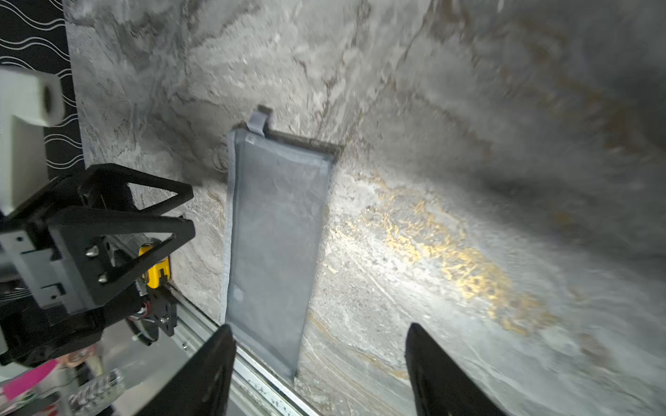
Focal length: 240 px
Prompt: Who's farther from the camera here, the surface at (337, 255) or the surface at (203, 131)?
Options: the surface at (203, 131) | the surface at (337, 255)
Response: the surface at (203, 131)

Prompt: Depth of the surface at (594, 225) from the viewer?
Options: 0.126 meters | 0.333 meters | 0.205 meters
Response: 0.126 meters

Prompt: Could you estimate how far the surface at (98, 219) is from the camera?
Options: 0.151 meters | 0.101 meters
Response: 0.151 meters

Prompt: From where the camera stands, is the surface at (56, 31) or the surface at (286, 204) closer?
Options: the surface at (56, 31) | the surface at (286, 204)
Response: the surface at (286, 204)

Prompt: distance camera the surface at (87, 232)
Options: 0.310 meters | 0.148 meters | 0.214 meters
Response: 0.148 meters

Prompt: Between the surface at (286, 204) and the surface at (594, 225), what's the distance?
Options: 0.345 meters | 0.065 meters | 0.198 meters | 0.113 meters
Response: 0.198 meters

Prompt: Estimate the real-world distance between the surface at (87, 232) and the surface at (337, 255).
Options: 0.105 meters | 0.289 meters | 0.174 meters | 0.481 meters
Response: 0.174 meters

